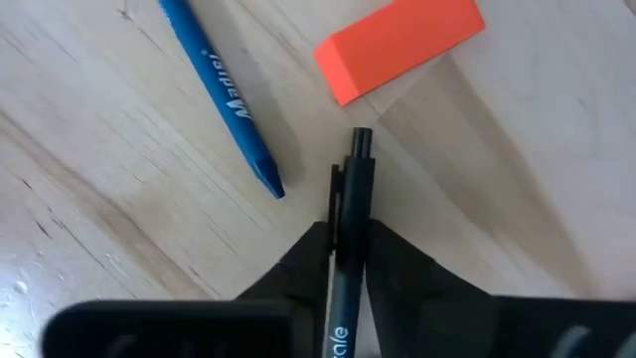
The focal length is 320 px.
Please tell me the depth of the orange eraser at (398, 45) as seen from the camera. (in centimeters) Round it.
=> 9 cm
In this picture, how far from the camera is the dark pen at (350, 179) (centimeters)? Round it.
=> 10 cm
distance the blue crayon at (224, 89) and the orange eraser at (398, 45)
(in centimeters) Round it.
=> 5 cm
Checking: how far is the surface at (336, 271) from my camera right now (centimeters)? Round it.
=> 10 cm
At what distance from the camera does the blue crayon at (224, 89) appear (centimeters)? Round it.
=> 10 cm
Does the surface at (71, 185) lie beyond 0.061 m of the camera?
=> yes
